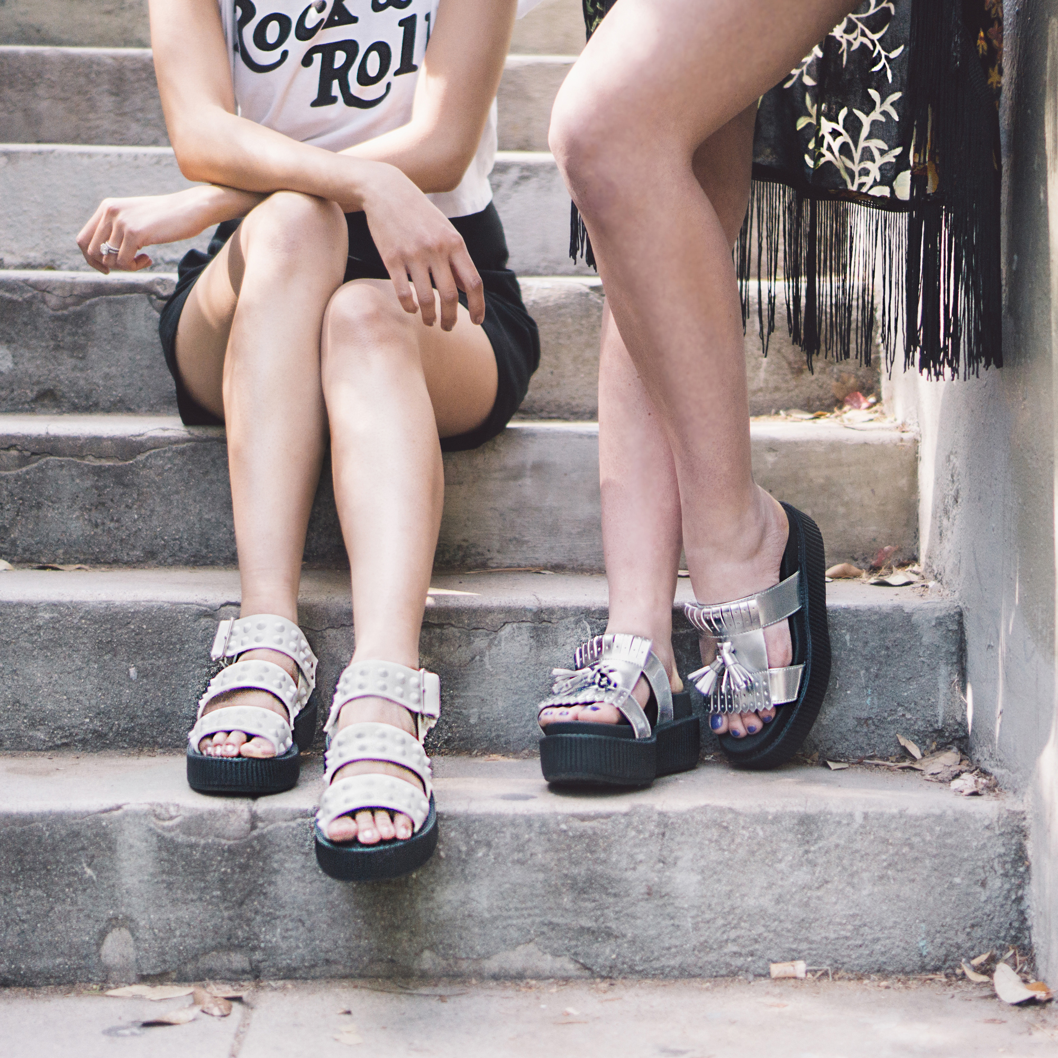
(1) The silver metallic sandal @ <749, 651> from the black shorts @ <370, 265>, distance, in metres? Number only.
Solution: 0.56
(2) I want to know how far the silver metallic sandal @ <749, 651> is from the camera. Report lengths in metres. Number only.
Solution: 1.39
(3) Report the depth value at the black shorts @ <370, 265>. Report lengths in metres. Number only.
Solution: 1.63
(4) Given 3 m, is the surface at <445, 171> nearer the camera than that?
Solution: Yes.
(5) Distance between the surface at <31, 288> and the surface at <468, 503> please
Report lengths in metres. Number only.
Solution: 0.56
